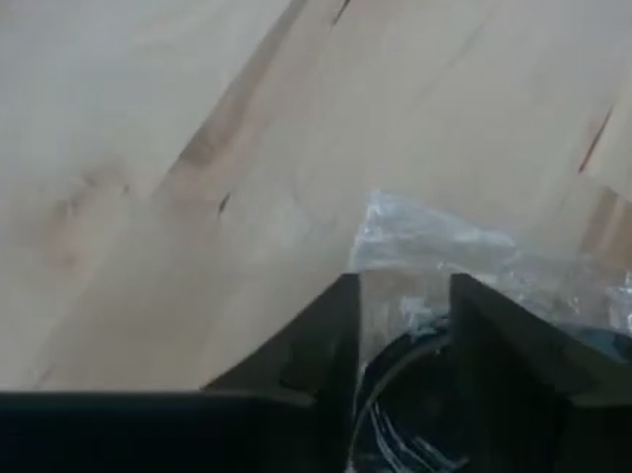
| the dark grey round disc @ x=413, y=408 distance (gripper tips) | 0.030 metres |
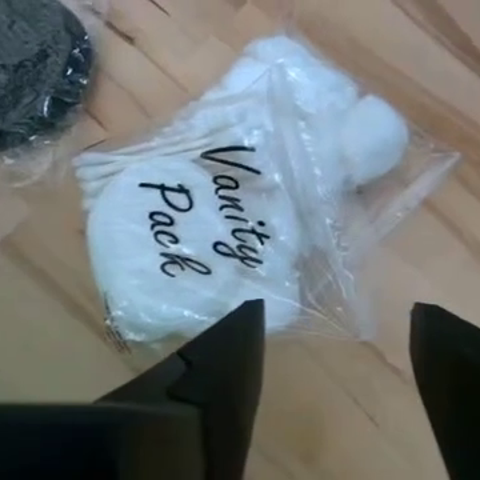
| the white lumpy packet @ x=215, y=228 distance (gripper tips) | 0.059 metres |
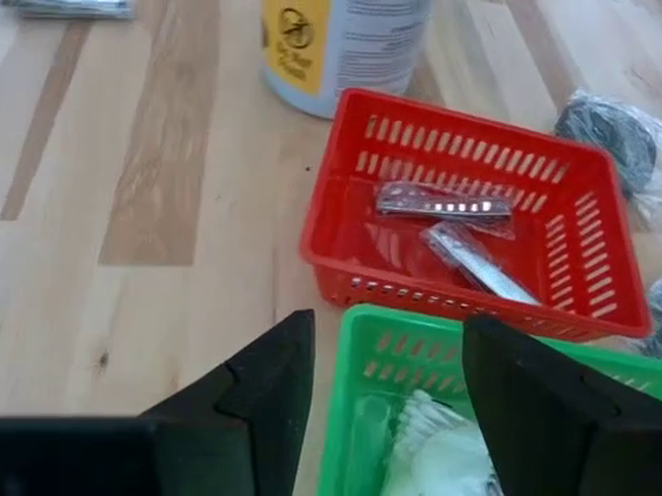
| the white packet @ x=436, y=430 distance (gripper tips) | 0.097 metres |
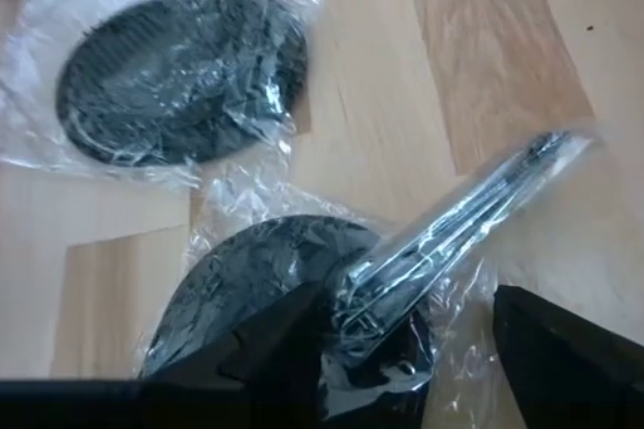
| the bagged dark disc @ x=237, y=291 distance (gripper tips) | 0.045 metres |
